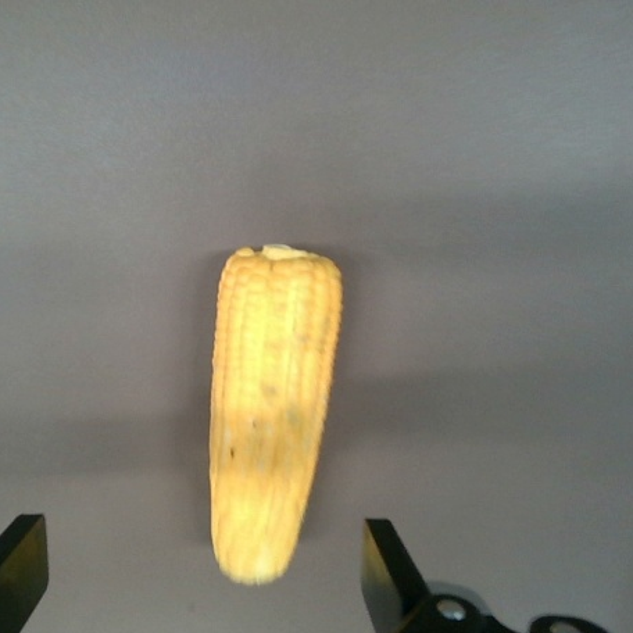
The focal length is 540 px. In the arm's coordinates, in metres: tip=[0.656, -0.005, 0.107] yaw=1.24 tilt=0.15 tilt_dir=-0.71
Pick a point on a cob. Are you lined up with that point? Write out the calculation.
Cob: at (269, 410)
Going straight down, the gripper lands at: (225, 440)
Error right in the picture ≈ 0.018 m
Error up in the picture ≈ 0.016 m
Picture right, in the arm's axes = (cos(yaw), sin(yaw)) = (cos(1.24), sin(1.24)) = (0.325, 0.946)
Picture up, in the arm's axes = (-sin(yaw), cos(yaw)) = (-0.946, 0.325)
Move = error right × picture right + error up × picture up = 0.018 × (0.325, 0.946) + 0.016 × (-0.946, 0.325) = (-0.009, 0.022) m
New position = tip + move = (0.656, -0.005) + (-0.009, 0.022) = (0.647, 0.017) m
Length of the move = √((-0.009)² + 0.022²) = 0.024 m
Lined up (within 0.02 m)? 0.024 ≥ 0.02, so no
